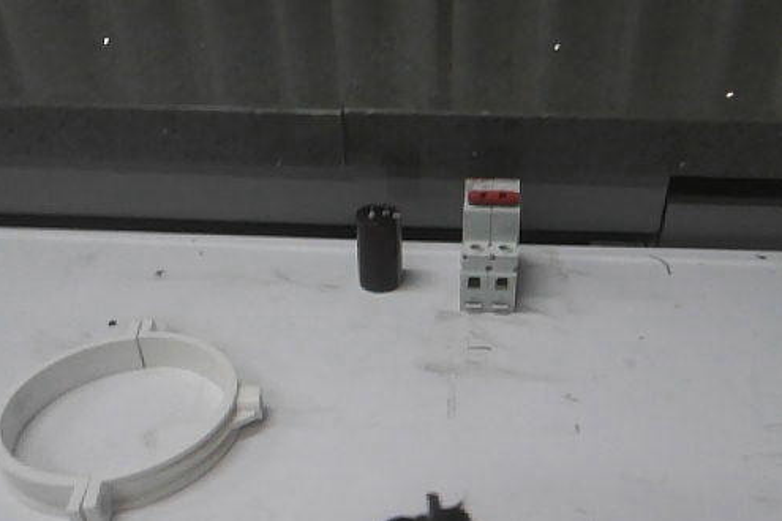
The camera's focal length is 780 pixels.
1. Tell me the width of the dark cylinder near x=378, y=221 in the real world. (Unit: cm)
2.8 cm.
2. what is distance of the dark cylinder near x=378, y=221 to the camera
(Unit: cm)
50.1 cm.
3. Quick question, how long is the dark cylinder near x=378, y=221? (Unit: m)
0.057 m.
